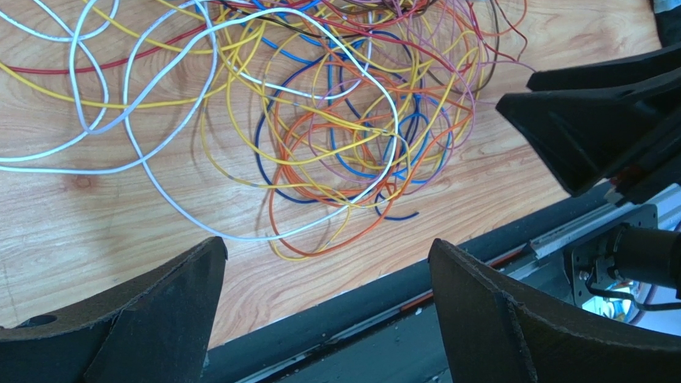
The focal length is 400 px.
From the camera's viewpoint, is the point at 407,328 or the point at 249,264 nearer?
the point at 249,264

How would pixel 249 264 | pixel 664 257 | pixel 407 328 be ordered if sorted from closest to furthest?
pixel 249 264
pixel 407 328
pixel 664 257

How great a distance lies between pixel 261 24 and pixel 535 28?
283 mm

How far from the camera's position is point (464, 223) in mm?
349

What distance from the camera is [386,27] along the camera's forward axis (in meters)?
0.293

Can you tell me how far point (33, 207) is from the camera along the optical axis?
18.9 cm

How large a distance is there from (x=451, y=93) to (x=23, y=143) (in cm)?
29.1

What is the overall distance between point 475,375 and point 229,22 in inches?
7.98

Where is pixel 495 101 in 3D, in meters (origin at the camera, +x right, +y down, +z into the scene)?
(0.140, -0.081, 0.363)

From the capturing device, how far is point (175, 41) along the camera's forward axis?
0.219m

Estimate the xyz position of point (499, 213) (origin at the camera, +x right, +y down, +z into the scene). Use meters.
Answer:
(0.148, 0.020, 0.374)

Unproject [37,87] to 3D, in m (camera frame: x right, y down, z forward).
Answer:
(-0.143, -0.049, 0.182)

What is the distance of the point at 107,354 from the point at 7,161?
0.169m

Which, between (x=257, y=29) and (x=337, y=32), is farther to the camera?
(x=337, y=32)

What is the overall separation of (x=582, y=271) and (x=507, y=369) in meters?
0.427

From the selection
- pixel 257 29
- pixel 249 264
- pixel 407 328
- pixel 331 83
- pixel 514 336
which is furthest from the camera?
pixel 407 328

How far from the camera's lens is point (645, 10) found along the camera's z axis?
49.6 cm

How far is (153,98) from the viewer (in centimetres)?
21.5

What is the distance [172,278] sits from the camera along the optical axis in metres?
0.099

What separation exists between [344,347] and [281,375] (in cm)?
5.1

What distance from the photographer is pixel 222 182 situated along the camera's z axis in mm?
237

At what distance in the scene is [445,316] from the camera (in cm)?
12.7

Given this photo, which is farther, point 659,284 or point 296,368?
point 659,284
